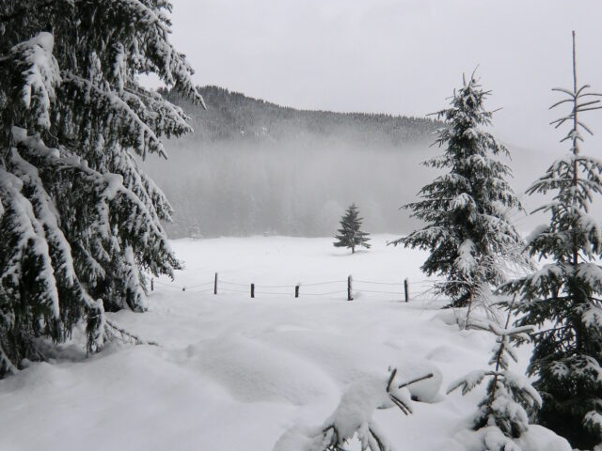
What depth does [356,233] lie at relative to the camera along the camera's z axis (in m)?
46.3

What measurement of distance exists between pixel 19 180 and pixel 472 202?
38.4ft

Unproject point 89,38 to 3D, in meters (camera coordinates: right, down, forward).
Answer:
(-2.33, -2.07, 5.08)

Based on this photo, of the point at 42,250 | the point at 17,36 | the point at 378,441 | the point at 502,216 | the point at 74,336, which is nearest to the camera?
the point at 378,441

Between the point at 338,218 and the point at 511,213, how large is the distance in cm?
6516

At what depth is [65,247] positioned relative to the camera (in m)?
4.86

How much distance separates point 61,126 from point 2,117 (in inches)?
27.2

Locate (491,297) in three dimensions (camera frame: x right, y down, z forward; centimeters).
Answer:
(522, 198, 1274)

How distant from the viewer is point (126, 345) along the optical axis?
6134 mm

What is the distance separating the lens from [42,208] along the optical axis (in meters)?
4.99

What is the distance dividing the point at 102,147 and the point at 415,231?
10.7m

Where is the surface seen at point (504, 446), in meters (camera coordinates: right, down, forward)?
(1.77, 1.93, 4.03)

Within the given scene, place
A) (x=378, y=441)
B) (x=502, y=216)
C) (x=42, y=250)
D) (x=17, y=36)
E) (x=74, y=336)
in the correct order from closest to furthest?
1. (x=378, y=441)
2. (x=42, y=250)
3. (x=17, y=36)
4. (x=74, y=336)
5. (x=502, y=216)

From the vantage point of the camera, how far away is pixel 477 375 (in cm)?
442

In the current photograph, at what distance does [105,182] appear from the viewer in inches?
207

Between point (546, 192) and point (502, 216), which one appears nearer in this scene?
point (546, 192)

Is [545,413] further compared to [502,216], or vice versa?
[502,216]

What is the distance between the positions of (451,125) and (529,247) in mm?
9506

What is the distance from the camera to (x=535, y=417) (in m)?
5.38

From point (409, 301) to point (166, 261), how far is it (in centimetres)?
1201

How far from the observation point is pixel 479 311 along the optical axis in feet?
37.6

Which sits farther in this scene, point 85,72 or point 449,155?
point 449,155

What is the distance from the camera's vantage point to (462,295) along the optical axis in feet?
44.2
